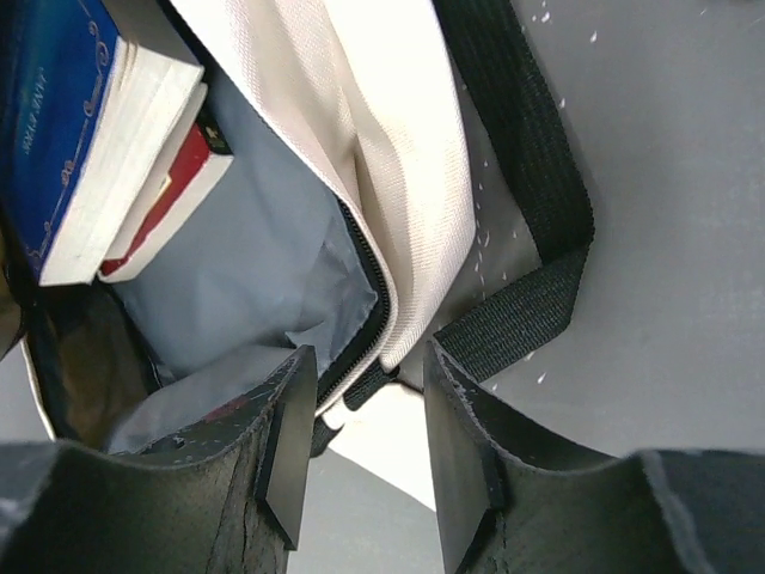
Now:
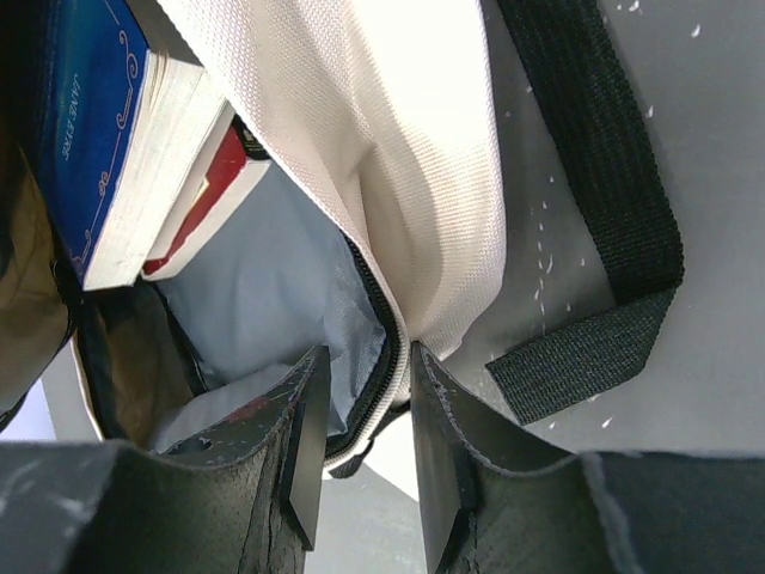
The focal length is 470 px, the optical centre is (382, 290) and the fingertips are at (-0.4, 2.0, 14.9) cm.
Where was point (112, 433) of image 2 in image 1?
[65, 432]
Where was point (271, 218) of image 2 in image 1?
[236, 213]
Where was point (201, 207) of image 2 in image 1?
[163, 204]
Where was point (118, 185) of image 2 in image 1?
[83, 173]
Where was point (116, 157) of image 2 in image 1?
[82, 144]
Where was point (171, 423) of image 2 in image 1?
[126, 422]
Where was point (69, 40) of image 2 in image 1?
[36, 35]
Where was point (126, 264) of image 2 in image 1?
[85, 259]
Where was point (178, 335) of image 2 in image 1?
[134, 337]
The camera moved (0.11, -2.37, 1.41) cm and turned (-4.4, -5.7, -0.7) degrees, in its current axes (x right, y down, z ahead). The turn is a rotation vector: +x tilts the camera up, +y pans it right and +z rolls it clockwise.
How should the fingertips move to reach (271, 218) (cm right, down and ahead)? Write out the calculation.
Match in image 1: (236, 213)
Lens distortion: small
Corrected for the turn = (236, 213) rotated by (4.4, 5.7, 0.7) degrees = (285, 176)
Disparity in y = 176 - 218 = -42 px
Pixels from centre = 176 - 290 = -114 px
Depth = (focal length * move down - pixels from centre * move ahead) / disparity = (470 * (-2.37) - (-114) * 1.41) / (-42) = (-1113.9 - (-160.74)) / (-42) = -953.16 / (-42) = 22.7 cm
Right of the camera = (x - centre x) * depth / focal length = (271 - 382) * 22.7 / 470 = -5.4 cm
Down from the camera = (y - centre y) * depth / focal length = (218 - 290) * 22.7 / 470 = -3.5 cm
Offset = (right, down, depth) - fingertips = (-5.4, -3.5, 22.7) - (-0.4, 2.0, 14.9) = (-5.0, -5.5, 7.8) cm
Between the fingers? no
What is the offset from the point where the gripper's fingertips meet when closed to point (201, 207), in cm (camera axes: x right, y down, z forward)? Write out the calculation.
Match in image 1: (163, 204)
Lens distortion: small
Corrected for the turn = (163, 204) rotated by (4.4, 5.7, 0.7) degrees = (216, 168)
Disparity in y = 168 - 207 = -39 px
Pixels from centre = 168 - 290 = -122 px
Depth = (focal length * move down - pixels from centre * move ahead) / disparity = (470 * (-2.37) - (-122) * 1.41) / (-39) = (-1113.9 - (-172.02)) / (-39) = -941.88 / (-39) = 24.2 cm
Right of the camera = (x - centre x) * depth / focal length = (201 - 382) * 24.2 / 470 = -9.3 cm
Down from the camera = (y - centre y) * depth / focal length = (207 - 290) * 24.2 / 470 = -4.3 cm
Offset = (right, down, depth) - fingertips = (-9.3, -4.3, 24.2) - (-0.4, 2.0, 14.9) = (-8.9, -6.3, 9.3) cm
Between the fingers? no
